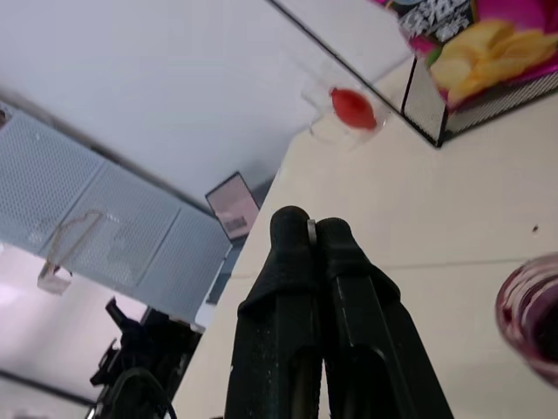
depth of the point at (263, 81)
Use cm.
78.5
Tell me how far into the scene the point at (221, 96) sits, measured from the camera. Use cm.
88.5
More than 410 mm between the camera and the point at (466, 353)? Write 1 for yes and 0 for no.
0
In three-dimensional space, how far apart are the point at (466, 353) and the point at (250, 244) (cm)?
52.9
